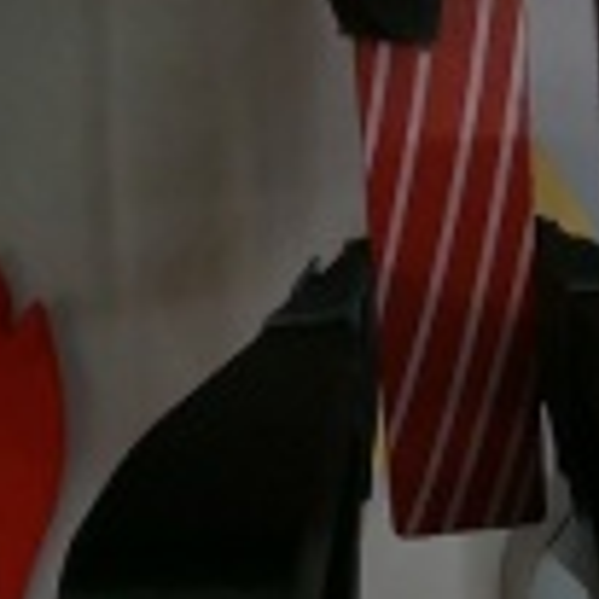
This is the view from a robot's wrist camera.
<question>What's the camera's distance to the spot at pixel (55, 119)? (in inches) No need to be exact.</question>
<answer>11 in</answer>
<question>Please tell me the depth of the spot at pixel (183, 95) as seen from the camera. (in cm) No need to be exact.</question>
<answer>27 cm</answer>
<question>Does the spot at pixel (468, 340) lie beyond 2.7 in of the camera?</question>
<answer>Yes</answer>
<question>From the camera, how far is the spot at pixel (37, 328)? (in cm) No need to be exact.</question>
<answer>26 cm</answer>
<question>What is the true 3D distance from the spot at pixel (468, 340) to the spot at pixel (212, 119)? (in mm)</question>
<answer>164 mm</answer>
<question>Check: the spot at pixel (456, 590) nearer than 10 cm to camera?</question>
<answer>No</answer>
